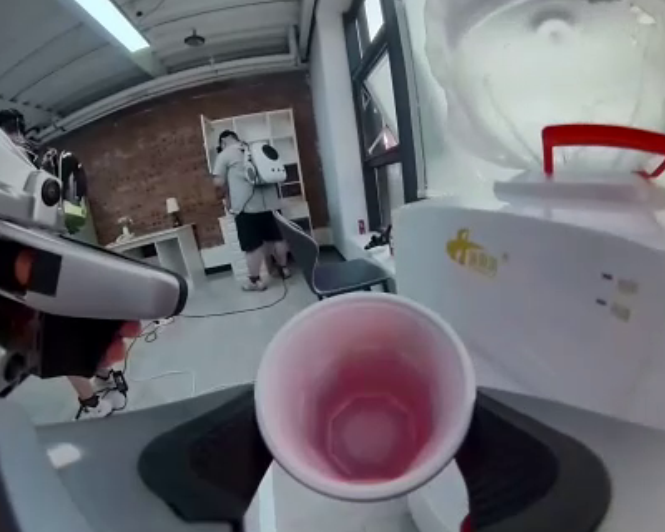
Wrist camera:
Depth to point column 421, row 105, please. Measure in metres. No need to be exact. 1.26
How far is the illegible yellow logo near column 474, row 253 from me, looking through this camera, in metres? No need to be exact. 0.16
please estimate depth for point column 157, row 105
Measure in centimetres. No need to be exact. 264
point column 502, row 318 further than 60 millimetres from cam Yes.
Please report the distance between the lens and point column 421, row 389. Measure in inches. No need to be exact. 4
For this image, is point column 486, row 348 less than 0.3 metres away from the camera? Yes.
